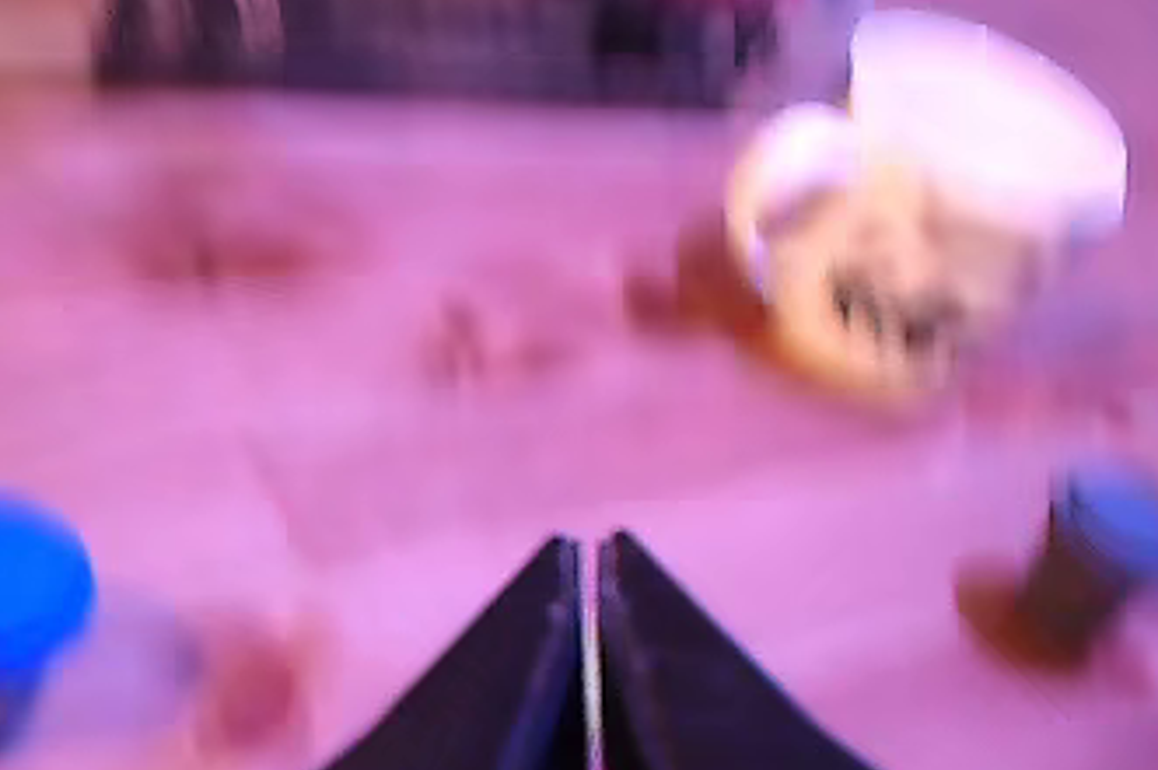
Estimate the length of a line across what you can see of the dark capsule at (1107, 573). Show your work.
True span ≈ 4.5 cm
Opposite edges: (1087, 641), (1138, 470)
Span in the image = sqrt((1138 - 1087)^2 + (641 - 470)^2) = 178 px
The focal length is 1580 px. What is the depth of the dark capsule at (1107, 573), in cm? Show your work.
Depth = focal length * true span / span in the image = 1580 * 4.5 / 178 = 39.9 cm
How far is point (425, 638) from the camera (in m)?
0.345
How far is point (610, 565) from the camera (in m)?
0.126
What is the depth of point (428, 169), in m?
0.486
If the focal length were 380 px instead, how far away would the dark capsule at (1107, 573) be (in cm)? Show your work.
Depth = focal length * true span / span in the image = 380 * 4.5 / 178 = 9.6 cm
